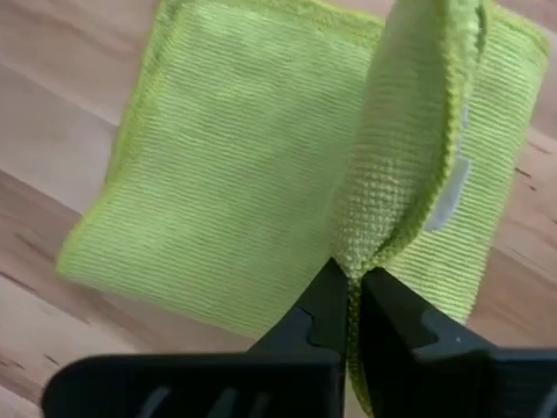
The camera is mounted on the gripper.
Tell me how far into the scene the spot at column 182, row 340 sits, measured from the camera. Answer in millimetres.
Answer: 179 mm
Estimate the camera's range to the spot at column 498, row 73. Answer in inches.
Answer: 6.1 in
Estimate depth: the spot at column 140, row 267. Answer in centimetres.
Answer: 17.6 cm
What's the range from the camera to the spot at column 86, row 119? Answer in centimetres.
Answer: 18.5 cm
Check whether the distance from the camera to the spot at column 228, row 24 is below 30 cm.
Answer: Yes
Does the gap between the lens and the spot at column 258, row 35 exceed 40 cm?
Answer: No
